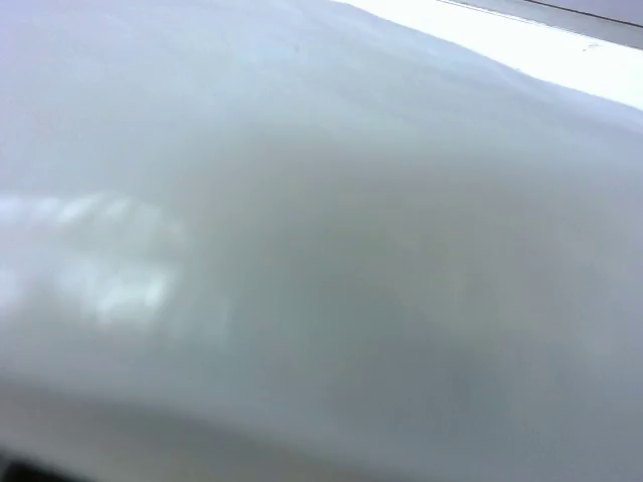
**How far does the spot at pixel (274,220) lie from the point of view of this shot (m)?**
~0.201 m

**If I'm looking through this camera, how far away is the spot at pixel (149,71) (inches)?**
~10.1 in

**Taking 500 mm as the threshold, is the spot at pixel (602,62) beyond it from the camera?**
no

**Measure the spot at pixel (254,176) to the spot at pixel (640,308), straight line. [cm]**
~19.0 cm

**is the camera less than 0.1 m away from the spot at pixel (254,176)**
no

